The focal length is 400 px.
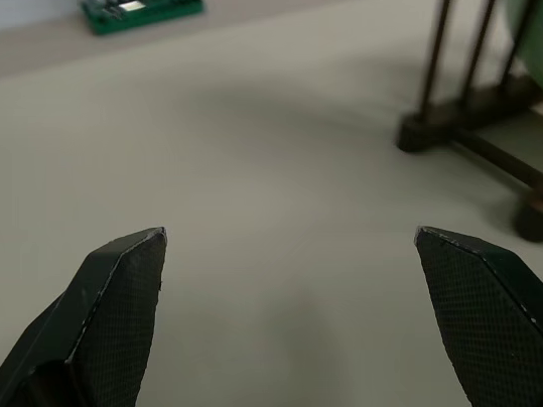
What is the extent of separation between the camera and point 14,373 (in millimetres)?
54

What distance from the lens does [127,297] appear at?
0.242 ft

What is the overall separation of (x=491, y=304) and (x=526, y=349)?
0.010m

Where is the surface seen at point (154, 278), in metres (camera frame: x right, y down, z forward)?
(-0.028, 0.018, 0.093)

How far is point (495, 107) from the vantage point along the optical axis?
0.285 metres

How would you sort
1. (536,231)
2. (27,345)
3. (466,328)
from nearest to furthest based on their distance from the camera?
1. (27,345)
2. (466,328)
3. (536,231)

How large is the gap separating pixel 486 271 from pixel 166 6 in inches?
22.01

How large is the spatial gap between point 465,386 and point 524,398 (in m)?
0.018

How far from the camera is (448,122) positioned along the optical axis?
26.7 cm

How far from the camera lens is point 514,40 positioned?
24.0 cm

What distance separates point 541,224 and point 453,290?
14.9 centimetres

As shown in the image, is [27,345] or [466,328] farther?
[466,328]

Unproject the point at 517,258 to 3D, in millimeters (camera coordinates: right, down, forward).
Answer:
(46, 10, 76)

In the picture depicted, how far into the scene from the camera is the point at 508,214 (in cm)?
22.4

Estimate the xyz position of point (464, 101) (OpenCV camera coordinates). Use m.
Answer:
(0.133, -0.070, 0.279)

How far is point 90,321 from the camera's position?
0.196 ft

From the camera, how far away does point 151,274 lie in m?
0.090

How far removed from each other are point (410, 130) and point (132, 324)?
0.764 feet

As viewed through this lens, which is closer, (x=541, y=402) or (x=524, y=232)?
(x=541, y=402)

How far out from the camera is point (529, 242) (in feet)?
0.683

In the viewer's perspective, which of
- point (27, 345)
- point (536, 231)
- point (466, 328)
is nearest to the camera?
point (27, 345)
